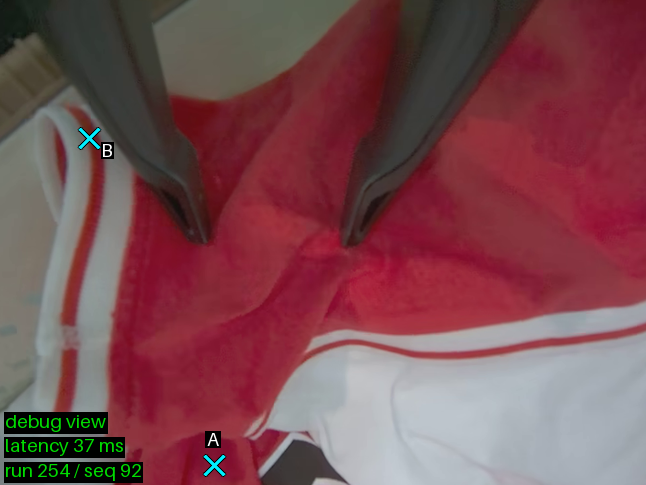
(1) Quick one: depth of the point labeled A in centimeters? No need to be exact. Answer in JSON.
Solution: {"answer_cm": 12}
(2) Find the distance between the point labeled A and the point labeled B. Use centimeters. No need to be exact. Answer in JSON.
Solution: {"answer_cm": 12}
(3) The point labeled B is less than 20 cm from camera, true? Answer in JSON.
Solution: {"answer": true}
